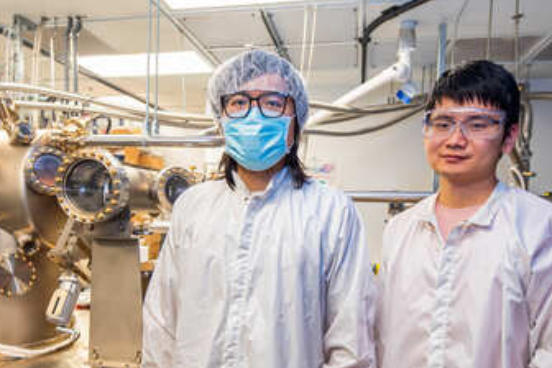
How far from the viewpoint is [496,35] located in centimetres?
314

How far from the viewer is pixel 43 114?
9.26 feet

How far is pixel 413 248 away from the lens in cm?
105

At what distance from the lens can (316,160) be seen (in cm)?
444

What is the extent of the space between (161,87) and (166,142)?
9.97 ft

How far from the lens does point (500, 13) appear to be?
2.77 m

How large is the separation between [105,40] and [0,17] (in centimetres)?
61

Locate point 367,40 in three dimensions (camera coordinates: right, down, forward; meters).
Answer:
(0.54, -0.82, 2.74)

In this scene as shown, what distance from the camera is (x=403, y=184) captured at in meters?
4.30

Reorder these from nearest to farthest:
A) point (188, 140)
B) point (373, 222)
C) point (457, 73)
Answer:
point (457, 73)
point (188, 140)
point (373, 222)

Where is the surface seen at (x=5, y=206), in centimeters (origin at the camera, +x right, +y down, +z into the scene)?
(-96, 9, 150)

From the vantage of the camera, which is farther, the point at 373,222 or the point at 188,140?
the point at 373,222

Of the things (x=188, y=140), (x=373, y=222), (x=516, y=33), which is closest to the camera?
(x=188, y=140)

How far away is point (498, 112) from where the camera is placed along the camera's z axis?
1.03 meters

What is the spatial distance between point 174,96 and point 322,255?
3923 millimetres

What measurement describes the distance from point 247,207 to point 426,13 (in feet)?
7.19

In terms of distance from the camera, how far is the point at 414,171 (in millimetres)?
4297

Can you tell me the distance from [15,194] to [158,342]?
84 centimetres

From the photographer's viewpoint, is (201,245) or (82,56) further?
(82,56)

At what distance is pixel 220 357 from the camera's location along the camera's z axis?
93 centimetres

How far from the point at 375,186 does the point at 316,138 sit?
0.77 meters

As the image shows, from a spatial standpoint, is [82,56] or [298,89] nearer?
[298,89]

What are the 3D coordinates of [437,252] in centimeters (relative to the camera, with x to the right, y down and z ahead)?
(38, 17, 101)
